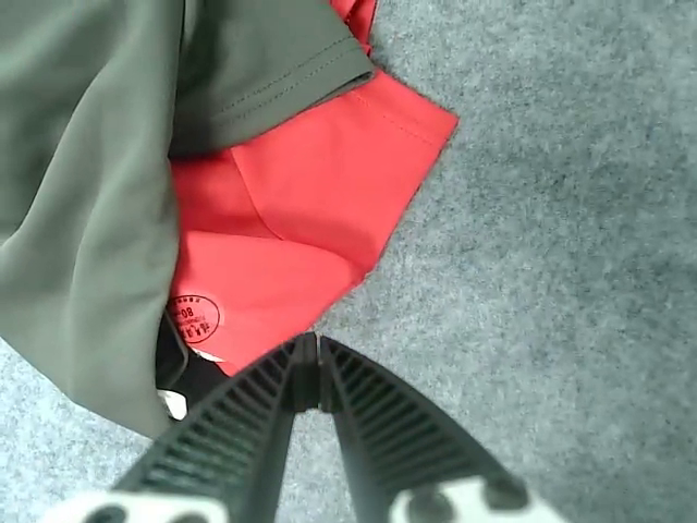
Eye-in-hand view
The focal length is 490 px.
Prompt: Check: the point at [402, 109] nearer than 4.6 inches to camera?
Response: no

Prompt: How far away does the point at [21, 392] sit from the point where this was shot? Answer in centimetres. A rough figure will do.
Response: around 28 centimetres

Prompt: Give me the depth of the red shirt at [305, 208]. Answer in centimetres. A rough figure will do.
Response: around 24 centimetres

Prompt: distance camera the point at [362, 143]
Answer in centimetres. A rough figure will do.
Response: around 24 centimetres

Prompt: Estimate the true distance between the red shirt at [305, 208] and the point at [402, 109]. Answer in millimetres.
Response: around 66 millimetres

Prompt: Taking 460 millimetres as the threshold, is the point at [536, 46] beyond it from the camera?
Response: no

